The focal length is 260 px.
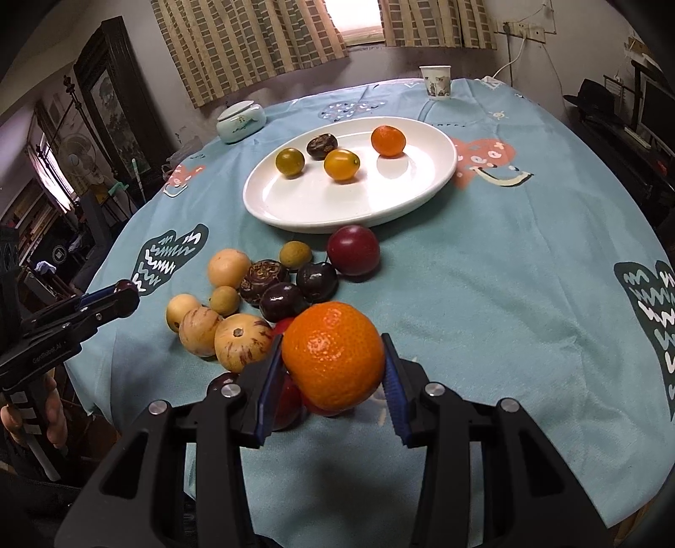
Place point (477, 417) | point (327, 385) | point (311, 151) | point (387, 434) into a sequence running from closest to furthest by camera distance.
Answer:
1. point (477, 417)
2. point (327, 385)
3. point (387, 434)
4. point (311, 151)

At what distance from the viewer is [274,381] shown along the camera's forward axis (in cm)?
9.0

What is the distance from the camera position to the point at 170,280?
10.88 inches

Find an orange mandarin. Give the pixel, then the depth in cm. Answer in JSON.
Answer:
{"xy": [333, 363], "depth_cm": 9.2}

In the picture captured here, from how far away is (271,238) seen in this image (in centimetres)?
26.9

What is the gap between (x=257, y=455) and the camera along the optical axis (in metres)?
0.131

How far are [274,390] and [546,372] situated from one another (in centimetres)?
15.7

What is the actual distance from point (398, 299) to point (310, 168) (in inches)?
9.31

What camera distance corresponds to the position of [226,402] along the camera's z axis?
6.7 centimetres

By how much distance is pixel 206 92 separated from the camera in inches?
40.34

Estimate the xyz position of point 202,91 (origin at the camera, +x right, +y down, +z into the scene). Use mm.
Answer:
(-725, -1017, 1026)

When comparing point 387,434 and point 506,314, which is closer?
point 387,434

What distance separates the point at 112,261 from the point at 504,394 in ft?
1.936

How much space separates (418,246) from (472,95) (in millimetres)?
517

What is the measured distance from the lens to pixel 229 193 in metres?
0.372

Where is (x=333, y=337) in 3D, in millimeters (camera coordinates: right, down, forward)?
(0, 24, 97)

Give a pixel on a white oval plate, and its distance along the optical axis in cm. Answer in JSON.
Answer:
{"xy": [321, 207], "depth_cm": 27.1}

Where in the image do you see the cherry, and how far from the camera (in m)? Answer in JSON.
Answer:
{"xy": [282, 302], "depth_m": 0.175}

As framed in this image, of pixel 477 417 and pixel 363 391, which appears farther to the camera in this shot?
pixel 363 391

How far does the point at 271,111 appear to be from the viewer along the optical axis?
68.1 centimetres
